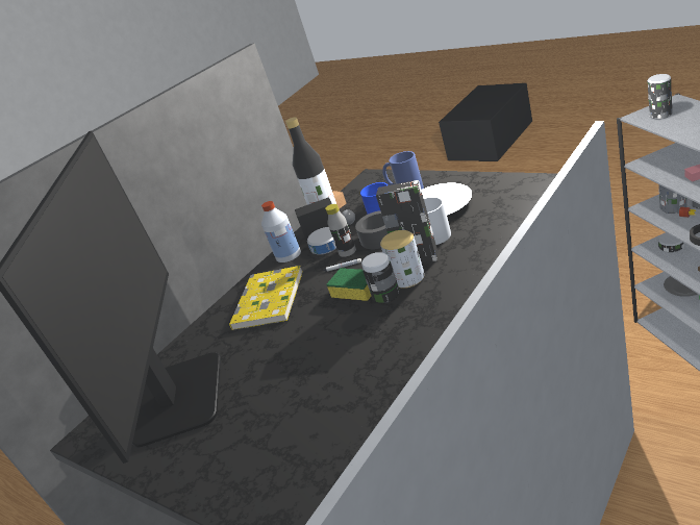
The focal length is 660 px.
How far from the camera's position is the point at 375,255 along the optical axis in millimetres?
1403

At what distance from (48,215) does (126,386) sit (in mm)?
305

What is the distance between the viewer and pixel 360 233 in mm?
1621

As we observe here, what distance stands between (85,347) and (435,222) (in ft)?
2.667

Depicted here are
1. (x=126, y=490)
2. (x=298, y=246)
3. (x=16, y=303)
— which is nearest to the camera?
(x=16, y=303)

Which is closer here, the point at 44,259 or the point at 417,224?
the point at 44,259

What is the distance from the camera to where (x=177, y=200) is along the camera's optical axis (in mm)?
1868

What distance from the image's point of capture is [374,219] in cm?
168.0

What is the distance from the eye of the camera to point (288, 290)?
155.1cm

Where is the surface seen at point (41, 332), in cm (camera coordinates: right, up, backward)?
(-41.8, -9.5, -91.9)

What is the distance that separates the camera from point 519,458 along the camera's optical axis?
131.6 cm

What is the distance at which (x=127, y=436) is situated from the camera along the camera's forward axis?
1065 mm

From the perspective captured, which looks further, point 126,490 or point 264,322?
point 264,322

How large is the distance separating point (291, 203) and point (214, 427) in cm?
109.9

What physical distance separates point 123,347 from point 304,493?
40.3 centimetres

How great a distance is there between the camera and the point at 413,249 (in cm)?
140.3

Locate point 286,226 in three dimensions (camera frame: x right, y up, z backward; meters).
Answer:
(-0.158, 0.091, -1.669)

